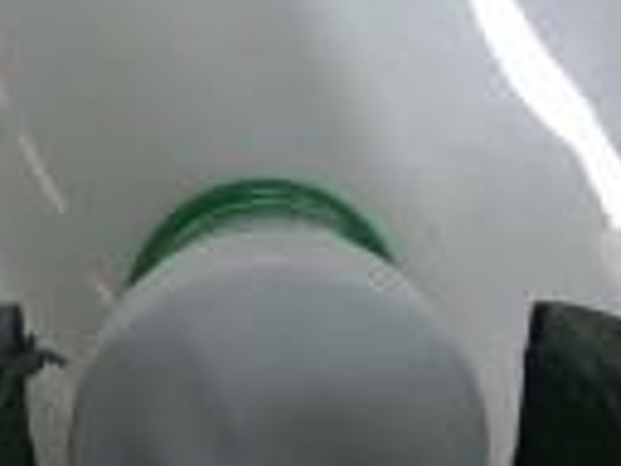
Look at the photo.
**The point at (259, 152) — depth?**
Roughly 0.148 metres

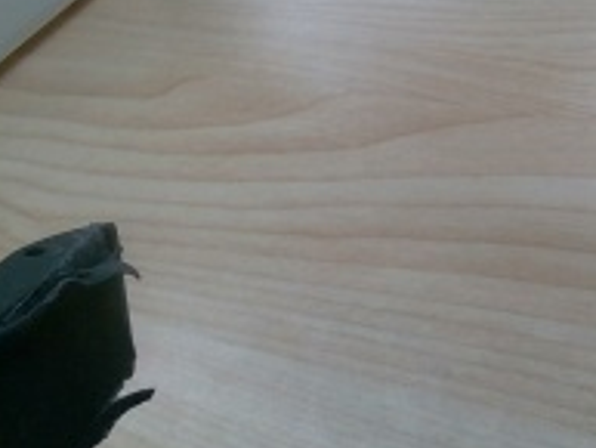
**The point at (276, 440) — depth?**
Roughly 0.133 metres

